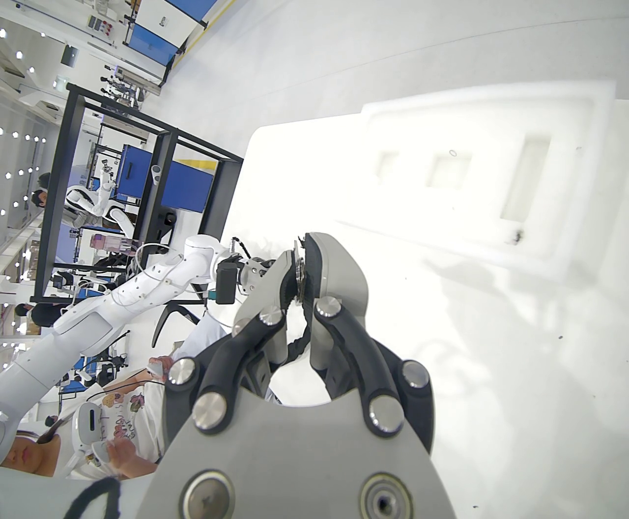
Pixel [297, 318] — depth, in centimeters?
It's roughly 48.8 cm from the lens.
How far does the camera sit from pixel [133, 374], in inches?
Roughly 35.4 in.
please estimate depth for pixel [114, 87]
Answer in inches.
Roughly 162.4 in from the viewpoint.
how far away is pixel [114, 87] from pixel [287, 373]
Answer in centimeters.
Roughly 608.0 cm in a straight line.
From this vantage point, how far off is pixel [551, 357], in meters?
The camera is 0.218 m from pixel [551, 357].
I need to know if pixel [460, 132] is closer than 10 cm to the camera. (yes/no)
no
